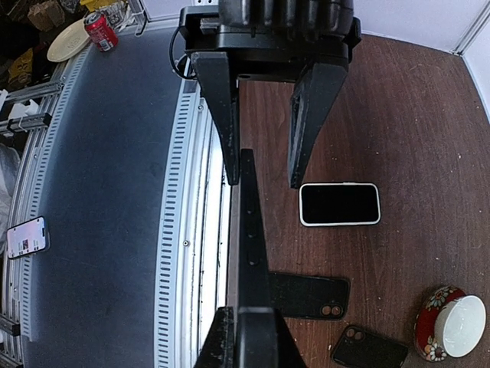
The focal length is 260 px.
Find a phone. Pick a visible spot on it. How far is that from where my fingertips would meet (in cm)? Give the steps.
Where the fingertips would meet: at (252, 321), depth ≈ 9.2 cm
Phone: at (327, 203), depth ≈ 44.4 cm
Ahead = object depth - fingertip depth = 44.4 - 9.2 = 35.2 cm
Right of the fingertips ≈ 13.7 cm
Down from the fingertips ≈ -1.7 cm
Distance = sqrt(ahead^2 + right^2 + down^2) = sqrt(35.2^2 + 13.7^2 + (-1.7)^2) = 37.8 cm
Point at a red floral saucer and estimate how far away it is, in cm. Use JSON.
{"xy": [429, 349], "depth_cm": 34.7}
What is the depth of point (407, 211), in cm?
44.1
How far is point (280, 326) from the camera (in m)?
0.074
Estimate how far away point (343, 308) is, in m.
0.394
